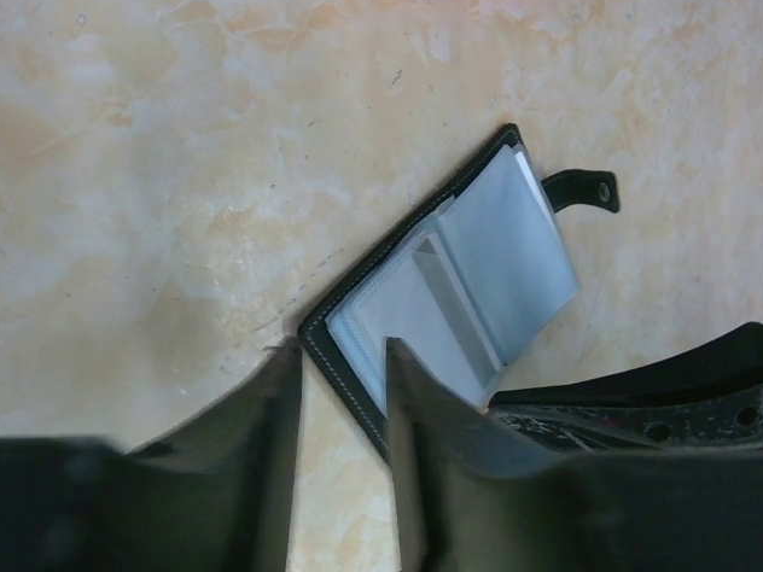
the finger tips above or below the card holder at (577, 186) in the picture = below
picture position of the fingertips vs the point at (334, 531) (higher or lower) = higher
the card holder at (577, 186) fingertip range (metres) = 0.193
